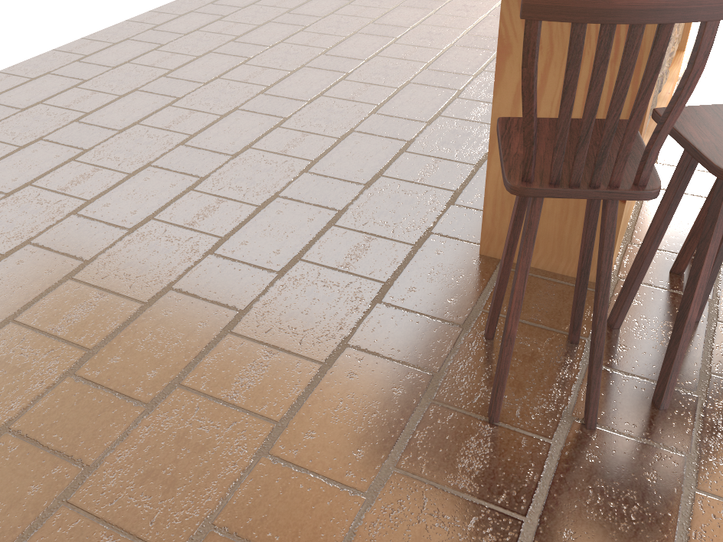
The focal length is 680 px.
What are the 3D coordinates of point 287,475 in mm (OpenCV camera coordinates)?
(-222, 615, 2039)

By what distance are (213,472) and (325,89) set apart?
303 cm

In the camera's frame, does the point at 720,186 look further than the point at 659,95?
No

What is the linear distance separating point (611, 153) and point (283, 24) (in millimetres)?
4427

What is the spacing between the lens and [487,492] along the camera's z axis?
197 cm

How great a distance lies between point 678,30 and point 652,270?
1.76 metres

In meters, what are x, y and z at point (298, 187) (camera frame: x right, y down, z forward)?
(-0.32, -0.43, 3.45)

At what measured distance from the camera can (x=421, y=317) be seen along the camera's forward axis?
2603 millimetres

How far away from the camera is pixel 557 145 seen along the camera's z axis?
1.60m

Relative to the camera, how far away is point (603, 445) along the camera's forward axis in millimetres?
2085

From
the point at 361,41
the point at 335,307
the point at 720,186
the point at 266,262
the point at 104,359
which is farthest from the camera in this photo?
the point at 361,41

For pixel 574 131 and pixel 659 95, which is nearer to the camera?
pixel 574 131

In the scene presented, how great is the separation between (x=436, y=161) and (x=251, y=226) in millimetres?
1093

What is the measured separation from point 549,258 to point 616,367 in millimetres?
585

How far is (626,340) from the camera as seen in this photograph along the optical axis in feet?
8.08

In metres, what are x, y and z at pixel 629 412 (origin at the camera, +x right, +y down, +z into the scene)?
(0.87, 0.46, 2.19)

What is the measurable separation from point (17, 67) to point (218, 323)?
3537mm

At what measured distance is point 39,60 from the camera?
512cm

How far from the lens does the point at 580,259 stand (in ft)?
7.24

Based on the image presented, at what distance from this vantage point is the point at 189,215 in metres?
3.26

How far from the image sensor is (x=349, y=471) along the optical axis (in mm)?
2041

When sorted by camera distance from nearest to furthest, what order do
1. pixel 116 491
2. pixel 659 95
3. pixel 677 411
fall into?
pixel 116 491 < pixel 677 411 < pixel 659 95

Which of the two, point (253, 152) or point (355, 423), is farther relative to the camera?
point (253, 152)
